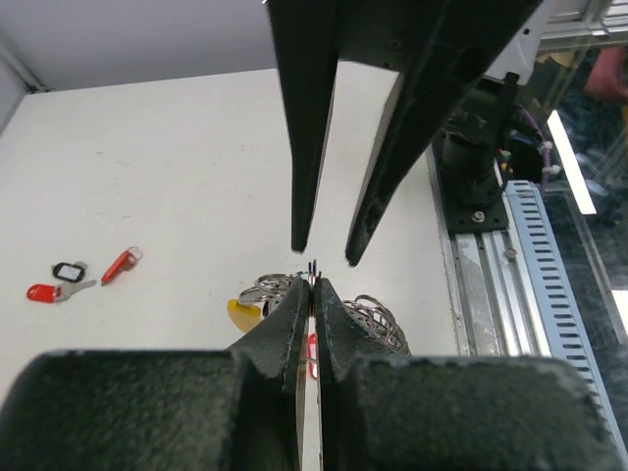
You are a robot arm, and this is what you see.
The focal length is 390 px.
Q: Give the range difference of the surface at <478, 163> relative to the surface at <425, 452>. Measure in millimetres. Tell me briefly.
A: About 415 mm.
Q: How far do you reckon the surface at <333, 242> is from the surface at <525, 328>? Measure in millimetres. Answer in a sentence.
A: That's roughly 226 mm.
Q: Determine whether the surface at <555, 140> is positioned at a distance of less than 640 mm from the camera. Write 1 for yes and 0 for no.
A: 1
Q: What depth would a depth sensor at the camera report for the surface at <525, 328>? Measure in millimetres. Answer in a sentence.
A: I'd estimate 393 mm.
Q: Give an estimate of the distance between the surface at <243, 149> and the surface at <425, 452>. Measure in millimetres. Tell me briefly.
A: roughly 570 mm
